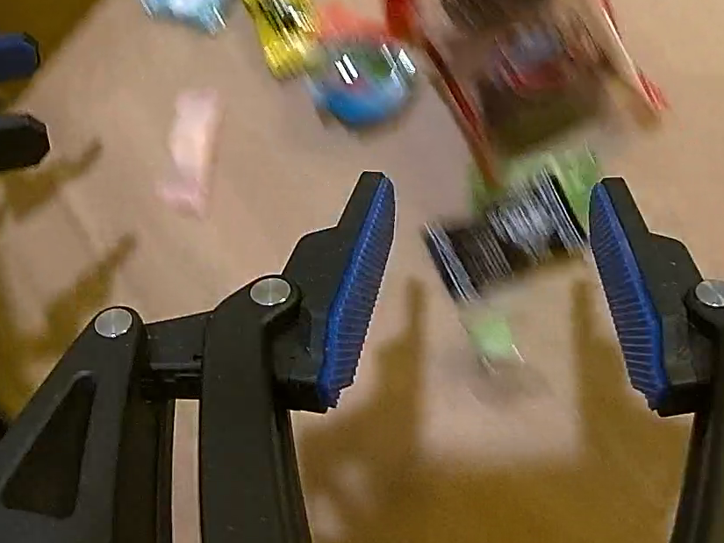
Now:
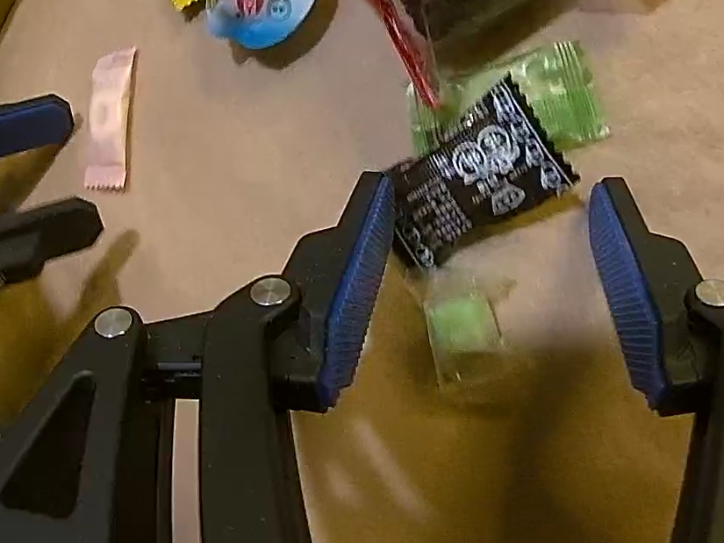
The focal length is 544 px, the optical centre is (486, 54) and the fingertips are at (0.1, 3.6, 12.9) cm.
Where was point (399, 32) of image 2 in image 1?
[473, 129]
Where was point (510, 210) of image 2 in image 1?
[542, 263]
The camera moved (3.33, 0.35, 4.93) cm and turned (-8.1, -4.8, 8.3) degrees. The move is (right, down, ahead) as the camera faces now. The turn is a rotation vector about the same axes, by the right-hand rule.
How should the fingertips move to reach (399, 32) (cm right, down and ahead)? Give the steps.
Same point in image 1: (473, 129)
Lens distortion: small
With the camera's turn undone = (473, 129) rotated by (8.1, 4.8, -8.3) degrees = (524, 50)
Shift in x = 524 - 399 = 125 px
Pixels from centre = 524 - 486 = 38 px
Depth = (focal length * move right - pixels from centre * move ahead) / shift = (544 * 3.33 - 38 * 4.93) / 125 = (1811.52 - 187.34) / 125 = 1624.18 / 125 = 13.0 cm
Right of the camera = (x - centre x) * depth / focal length = (399 - 486) * 13.0 / 544 = -2.1 cm
Down from the camera = (y - centre y) * depth / focal length = (32 - 54) * 13.0 / 544 = -0.5 cm
From the fingertips = (right, down, depth) - fingertips = (-2.1, -0.5, 13.0) - (0.1, 3.6, 12.9) = (-2.2, -4.1, 0.1) cm
Would closing now pinch that exact spot? no
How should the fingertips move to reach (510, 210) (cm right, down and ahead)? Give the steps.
Same point in image 1: (542, 263)
Lens distortion: small
With the camera's turn undone = (542, 263) rotated by (8.1, 4.8, -8.3) degrees = (609, 168)
Shift in x = 609 - 510 = 99 px
Pixels from centre = 609 - 486 = 123 px
Depth = (focal length * move right - pixels from centre * move ahead) / shift = (544 * 3.33 - 123 * 4.93) / 99 = (1811.52 - 606.39) / 99 = 1205.13 / 99 = 12.2 cm
Right of the camera = (x - centre x) * depth / focal length = (510 - 486) * 12.2 / 544 = 0.5 cm
Down from the camera = (y - centre y) * depth / focal length = (210 - 54) * 12.2 / 544 = 3.5 cm
From the fingertips = (right, down, depth) - fingertips = (0.5, 3.5, 12.2) - (0.1, 3.6, 12.9) = (0.4, -0.1, -0.7) cm
Would closing now pinch that exact spot? yes
